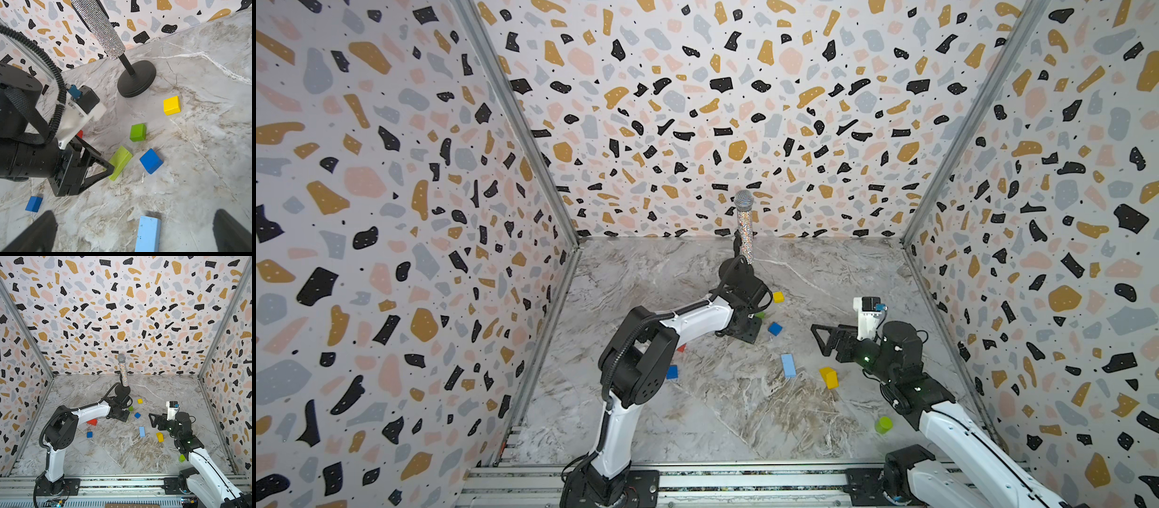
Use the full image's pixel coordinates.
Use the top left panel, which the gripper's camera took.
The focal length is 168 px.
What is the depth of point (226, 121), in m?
0.274
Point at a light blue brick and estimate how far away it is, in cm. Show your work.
Pixel: (147, 244)
Endpoints: (136, 243), (158, 246)
Size in the image = √((158 − 136)² + (246 − 243)²) = 22 px
True size ≈ 3.2 cm
Distance from the camera = focal length × true size ÷ size in the image = 168 × 3.2 ÷ 22 = 24.4 cm
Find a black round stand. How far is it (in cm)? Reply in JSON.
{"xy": [136, 78], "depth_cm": 43.3}
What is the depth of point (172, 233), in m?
0.231
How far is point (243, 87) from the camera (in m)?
0.290
